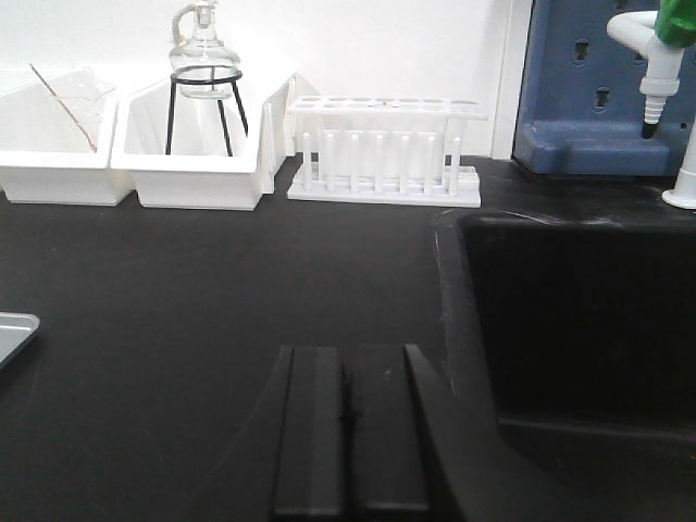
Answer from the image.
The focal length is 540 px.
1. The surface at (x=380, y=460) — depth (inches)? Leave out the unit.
3.3
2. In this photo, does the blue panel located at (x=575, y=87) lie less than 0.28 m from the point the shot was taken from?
no
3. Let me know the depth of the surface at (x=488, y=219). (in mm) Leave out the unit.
549
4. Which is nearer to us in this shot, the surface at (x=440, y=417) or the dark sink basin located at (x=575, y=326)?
surface at (x=440, y=417)
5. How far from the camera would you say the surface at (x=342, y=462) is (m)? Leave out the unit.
0.081
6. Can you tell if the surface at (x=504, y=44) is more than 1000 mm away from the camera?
no
